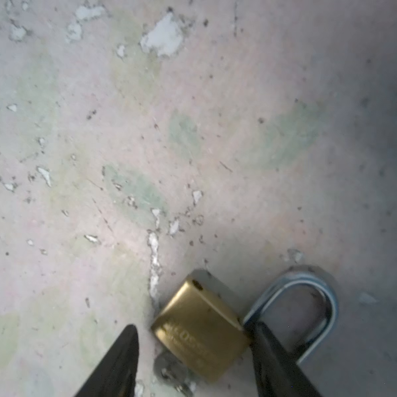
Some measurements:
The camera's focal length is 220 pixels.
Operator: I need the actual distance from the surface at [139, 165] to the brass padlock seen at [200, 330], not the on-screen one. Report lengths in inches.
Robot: The distance is about 2.8 in.
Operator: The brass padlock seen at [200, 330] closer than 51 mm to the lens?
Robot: No.
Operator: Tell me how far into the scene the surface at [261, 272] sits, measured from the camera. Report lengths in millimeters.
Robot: I'd say 94 mm.
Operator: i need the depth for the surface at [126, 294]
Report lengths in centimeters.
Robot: The depth is 10.4 cm.
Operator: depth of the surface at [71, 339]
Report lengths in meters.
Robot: About 0.110 m.
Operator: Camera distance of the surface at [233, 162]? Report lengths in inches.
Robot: 3.7 in.
